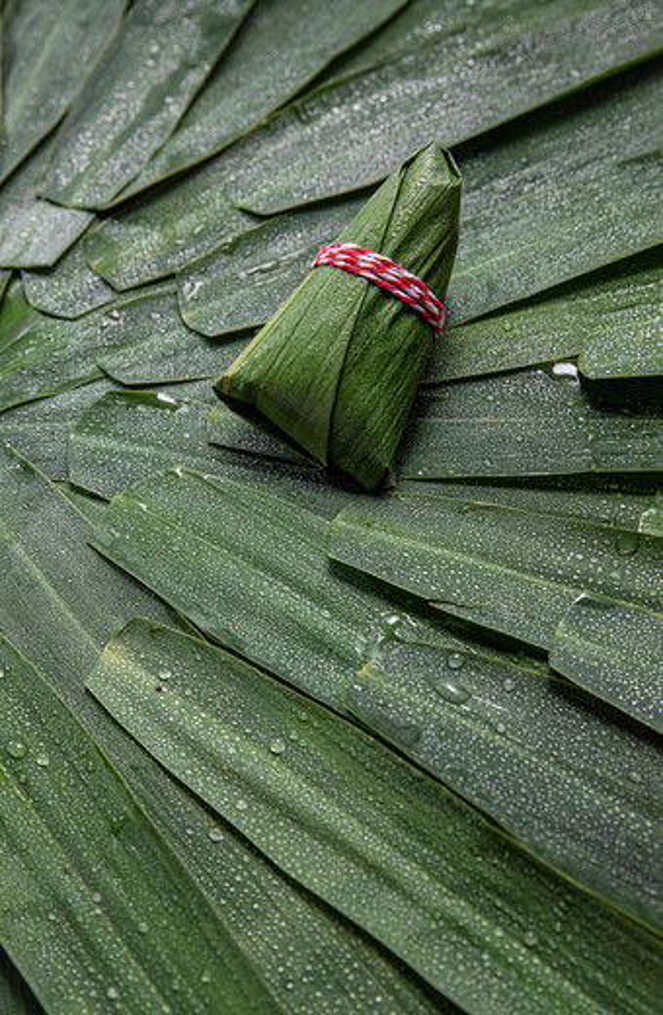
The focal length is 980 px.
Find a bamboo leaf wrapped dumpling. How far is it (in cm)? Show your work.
Pixel: (355, 330)
Endpoints: (297, 447), (445, 155)
Size in the image = √((445 − 297)² + (447 − 155)²) = 327 px
Real size ≈ 8.9 cm
Depth = focal length × real size ÷ size in the image = 980 × 8.9 ÷ 327 = 26.7 cm
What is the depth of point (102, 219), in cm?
33.5
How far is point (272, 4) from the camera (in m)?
0.359
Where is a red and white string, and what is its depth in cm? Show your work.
Pixel: (385, 280)
Endpoints: (326, 244), (443, 313)
Size in the image = √((443 − 326)² + (313 − 244)²) = 136 px
Real size ≈ 3.7 cm
Depth = focal length × real size ÷ size in the image = 980 × 3.7 ÷ 136 = 26.7 cm
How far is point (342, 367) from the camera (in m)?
0.263
